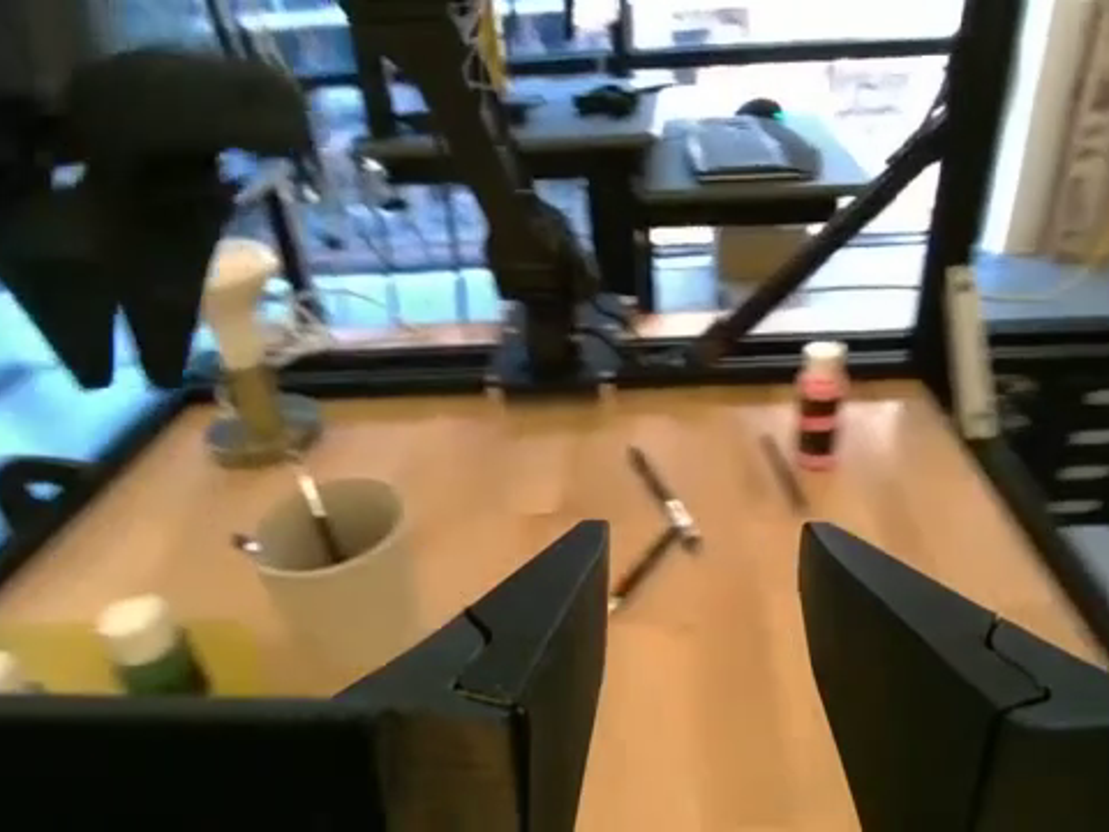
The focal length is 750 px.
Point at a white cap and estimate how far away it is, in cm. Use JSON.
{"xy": [135, 622], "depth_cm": 34.4}
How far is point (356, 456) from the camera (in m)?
0.65
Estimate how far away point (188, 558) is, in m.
0.54
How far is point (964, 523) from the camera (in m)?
0.53
